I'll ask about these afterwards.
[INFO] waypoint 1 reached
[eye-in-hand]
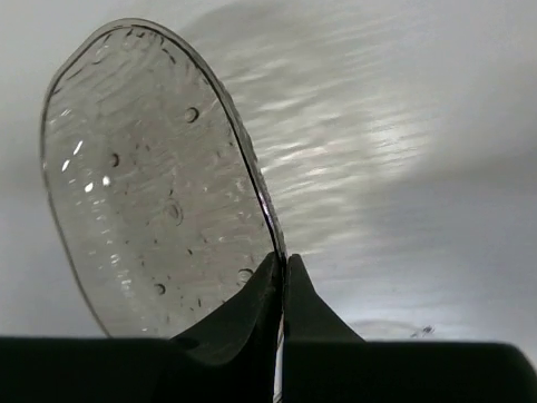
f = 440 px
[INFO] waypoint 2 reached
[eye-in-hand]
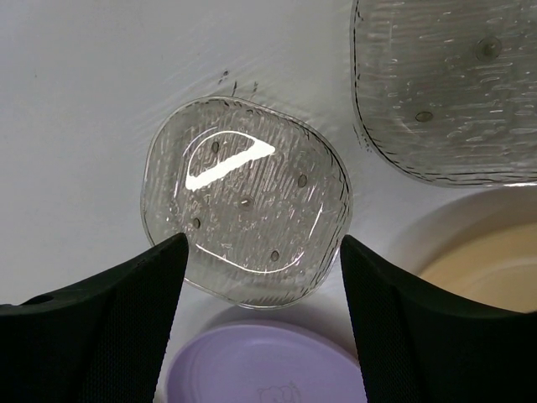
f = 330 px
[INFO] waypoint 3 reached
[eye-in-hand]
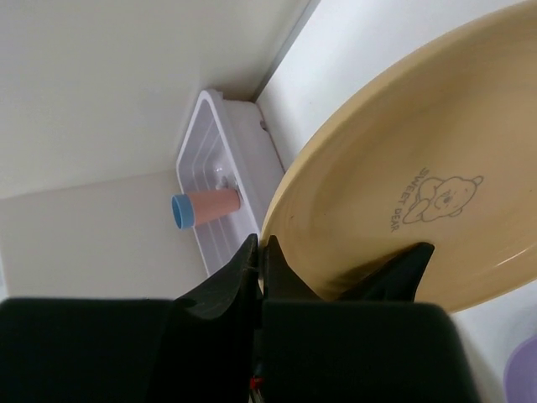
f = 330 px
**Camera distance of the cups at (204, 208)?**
roughly 80.5cm

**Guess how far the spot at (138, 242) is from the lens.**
roughly 88.0cm

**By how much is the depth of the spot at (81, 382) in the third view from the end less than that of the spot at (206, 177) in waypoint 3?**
90.5cm

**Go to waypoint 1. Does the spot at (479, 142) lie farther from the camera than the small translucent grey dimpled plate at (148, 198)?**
no

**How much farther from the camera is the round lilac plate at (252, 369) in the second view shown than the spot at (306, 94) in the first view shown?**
10.2cm

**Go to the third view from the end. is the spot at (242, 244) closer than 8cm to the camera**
no

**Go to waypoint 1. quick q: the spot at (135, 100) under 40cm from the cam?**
yes

